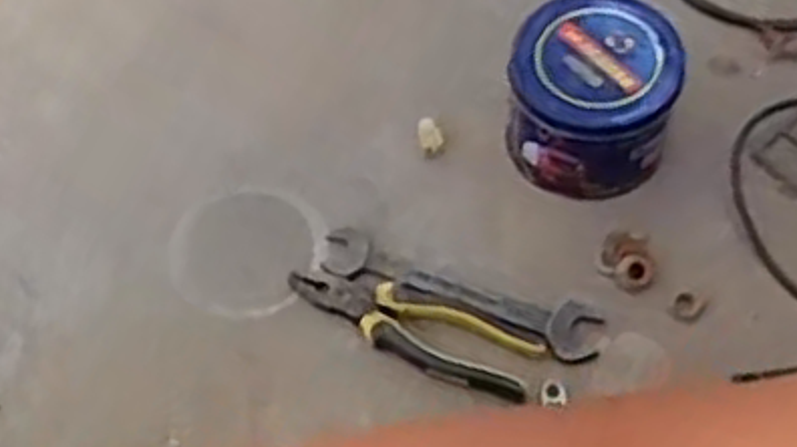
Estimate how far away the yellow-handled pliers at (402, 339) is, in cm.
88.9
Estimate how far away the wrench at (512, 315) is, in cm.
89.8
